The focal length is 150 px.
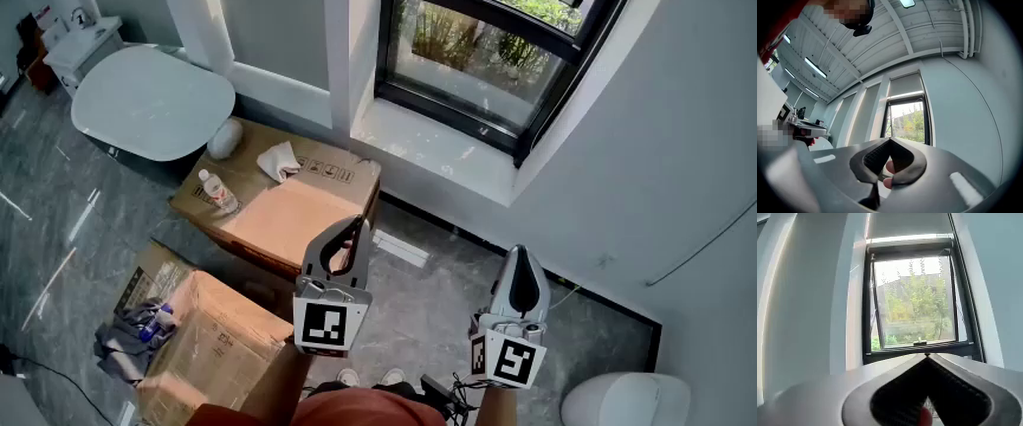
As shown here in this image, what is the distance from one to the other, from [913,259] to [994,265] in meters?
0.699

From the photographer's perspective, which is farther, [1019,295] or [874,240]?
[874,240]

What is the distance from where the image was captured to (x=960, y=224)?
873 millimetres

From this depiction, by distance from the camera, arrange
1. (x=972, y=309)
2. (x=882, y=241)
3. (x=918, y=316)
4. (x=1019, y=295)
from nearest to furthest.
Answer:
(x=1019, y=295) < (x=972, y=309) < (x=882, y=241) < (x=918, y=316)

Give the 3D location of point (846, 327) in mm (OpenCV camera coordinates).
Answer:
(-216, 44, 770)

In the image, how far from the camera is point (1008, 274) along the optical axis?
644mm

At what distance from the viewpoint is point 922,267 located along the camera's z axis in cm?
118.9

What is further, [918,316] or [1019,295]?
[918,316]

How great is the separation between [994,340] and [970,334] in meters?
0.220

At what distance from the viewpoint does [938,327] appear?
49.76 inches

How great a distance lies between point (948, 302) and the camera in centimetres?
121.6

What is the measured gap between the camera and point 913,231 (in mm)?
1042

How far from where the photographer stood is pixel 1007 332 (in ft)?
1.990

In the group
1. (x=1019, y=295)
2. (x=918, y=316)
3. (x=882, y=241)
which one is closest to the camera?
(x=1019, y=295)

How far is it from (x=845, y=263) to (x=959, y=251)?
0.824 m

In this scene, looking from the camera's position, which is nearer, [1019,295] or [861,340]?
[1019,295]

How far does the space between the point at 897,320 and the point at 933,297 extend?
0.369 m

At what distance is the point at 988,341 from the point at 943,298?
1.893ft

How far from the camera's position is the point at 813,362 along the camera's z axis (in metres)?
1.021

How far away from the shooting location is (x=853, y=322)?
0.881 metres

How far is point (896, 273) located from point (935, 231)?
1.599 feet

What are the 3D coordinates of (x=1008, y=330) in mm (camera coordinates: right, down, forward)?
(576, 89, 606)

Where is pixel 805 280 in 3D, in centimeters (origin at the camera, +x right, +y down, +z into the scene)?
(-67.6, -27.3, 114.0)
